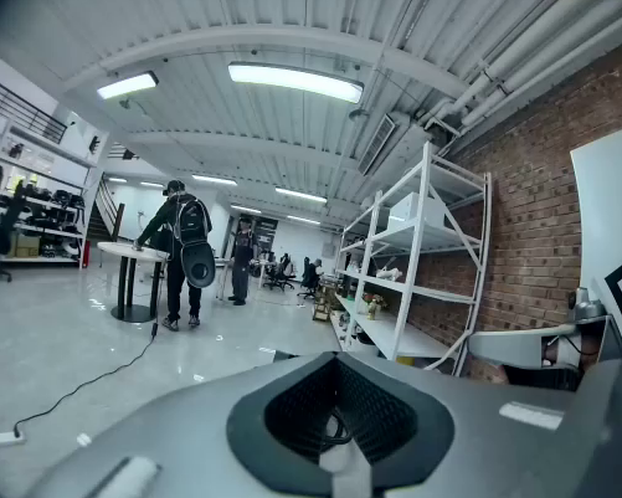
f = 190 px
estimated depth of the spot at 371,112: 189.9 centimeters
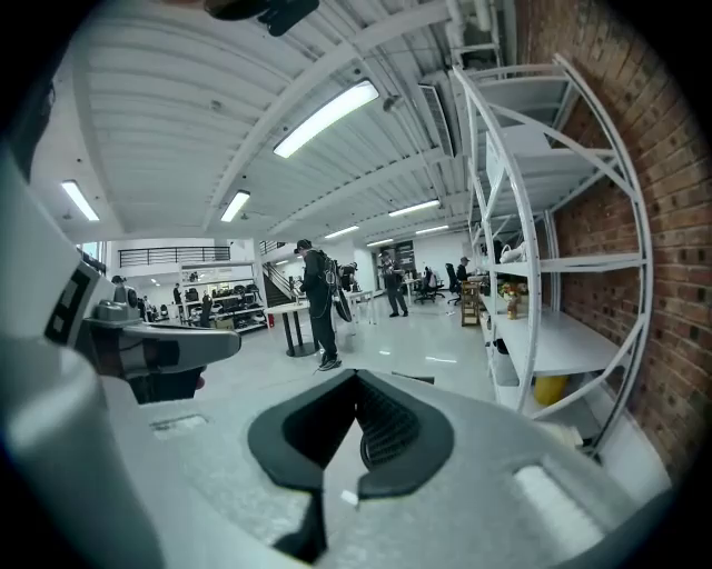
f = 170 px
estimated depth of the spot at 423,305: 480.9 centimeters
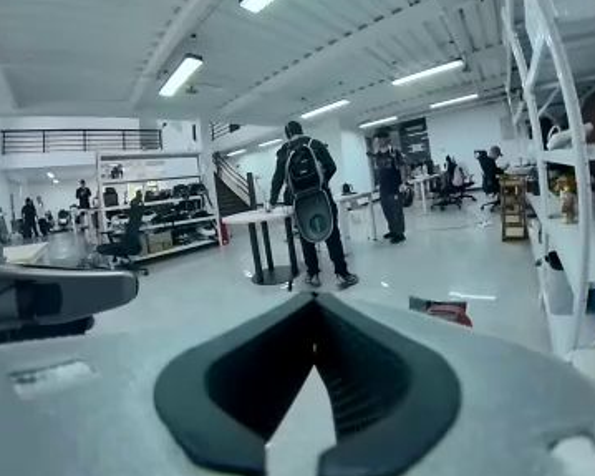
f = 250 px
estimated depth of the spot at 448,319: 89.1 centimeters
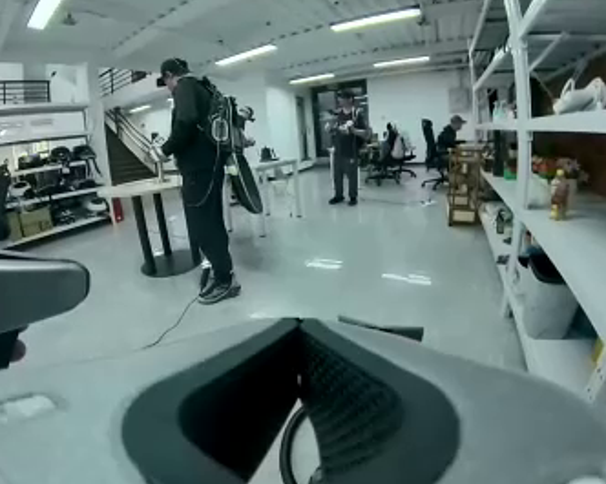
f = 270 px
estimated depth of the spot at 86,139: 335.9 centimeters
